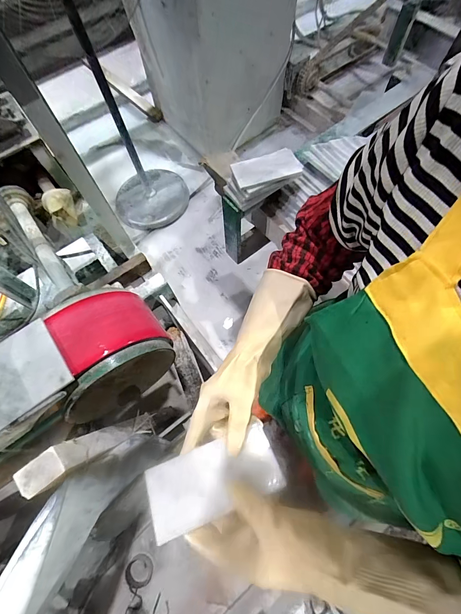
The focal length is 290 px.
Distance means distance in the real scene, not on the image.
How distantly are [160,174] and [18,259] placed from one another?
98.0 centimetres

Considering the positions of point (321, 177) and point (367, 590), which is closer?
point (367, 590)

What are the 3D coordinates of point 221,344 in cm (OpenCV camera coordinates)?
(-3.9, 17.0, 132.0)

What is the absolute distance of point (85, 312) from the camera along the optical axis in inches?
23.08

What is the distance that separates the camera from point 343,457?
330 mm

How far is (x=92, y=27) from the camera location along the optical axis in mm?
1499

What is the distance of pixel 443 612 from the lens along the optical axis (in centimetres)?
23.8

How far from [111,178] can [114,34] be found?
2.268 ft

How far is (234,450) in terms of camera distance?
34.4 cm

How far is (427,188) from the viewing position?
0.623 ft

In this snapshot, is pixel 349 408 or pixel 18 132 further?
pixel 18 132

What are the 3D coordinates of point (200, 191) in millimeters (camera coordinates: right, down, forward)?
(-167, -642, 1617)

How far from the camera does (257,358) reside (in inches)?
14.34

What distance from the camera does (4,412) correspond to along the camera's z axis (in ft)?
1.65

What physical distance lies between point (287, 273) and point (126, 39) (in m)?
1.87

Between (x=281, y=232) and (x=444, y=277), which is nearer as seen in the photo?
(x=444, y=277)

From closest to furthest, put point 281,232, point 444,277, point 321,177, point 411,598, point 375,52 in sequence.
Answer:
point 444,277 → point 411,598 → point 321,177 → point 281,232 → point 375,52

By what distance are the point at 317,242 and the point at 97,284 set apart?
0.79 metres

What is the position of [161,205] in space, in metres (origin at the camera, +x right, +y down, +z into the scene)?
(-0.363, -0.535, 1.524)

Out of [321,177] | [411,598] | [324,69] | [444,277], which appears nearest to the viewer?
[444,277]

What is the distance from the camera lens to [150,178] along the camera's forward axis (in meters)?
1.65

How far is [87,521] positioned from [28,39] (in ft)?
5.25

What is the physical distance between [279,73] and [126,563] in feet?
7.44
